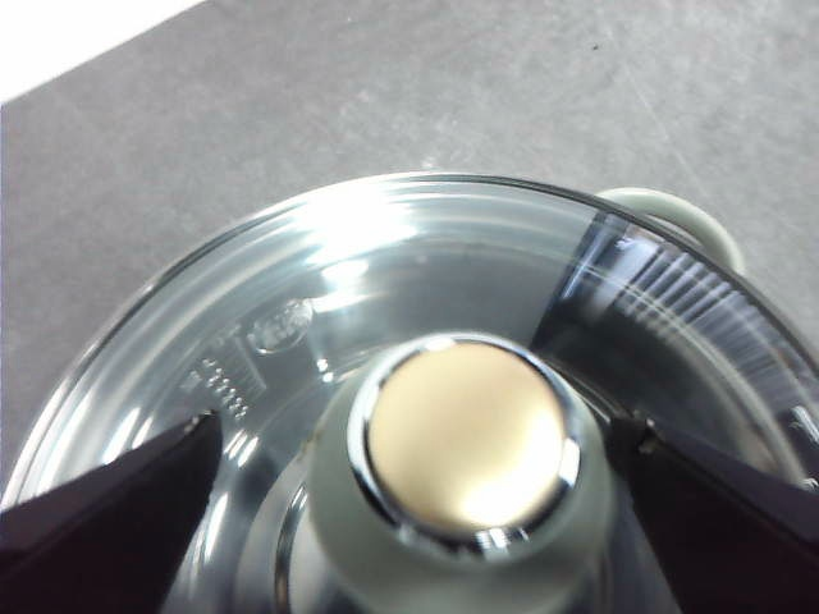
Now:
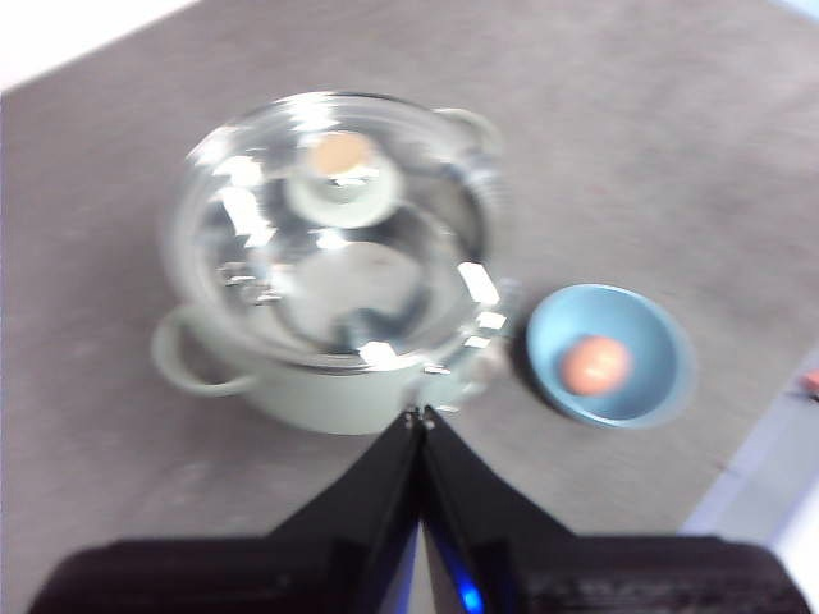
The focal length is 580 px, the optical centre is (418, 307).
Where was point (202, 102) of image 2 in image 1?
[164, 178]
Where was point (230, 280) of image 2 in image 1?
out of view
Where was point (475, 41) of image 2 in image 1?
[578, 54]
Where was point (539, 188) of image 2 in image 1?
hidden
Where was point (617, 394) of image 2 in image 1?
out of view
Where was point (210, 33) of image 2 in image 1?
[179, 69]
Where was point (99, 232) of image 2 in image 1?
out of view
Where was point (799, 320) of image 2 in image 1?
out of view
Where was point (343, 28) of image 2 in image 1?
[377, 49]
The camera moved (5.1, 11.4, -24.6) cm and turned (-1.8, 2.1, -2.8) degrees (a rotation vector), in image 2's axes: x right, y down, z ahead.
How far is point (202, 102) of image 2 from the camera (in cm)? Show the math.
Match in image 1: (164, 178)
Lens distortion: small
Corrected for the turn = (164, 178) rotated by (1.8, -2.1, 2.8) degrees = (143, 143)
Shift in x = 143 - 202 = -59 px
Pixels from centre = 143 - 418 = -275 px
Depth = (focal length * move right - pixels from centre * move ahead) / shift = (580 * 5.1 - (-275) * (-24.6)) / (-59) = (2958 - 6765) / (-59) = -3807 / (-59) = 64.5 cm
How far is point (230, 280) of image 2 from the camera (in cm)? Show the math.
Match in image 1: out of view, so can't triangulate
Depth ≈ 39.9 cm
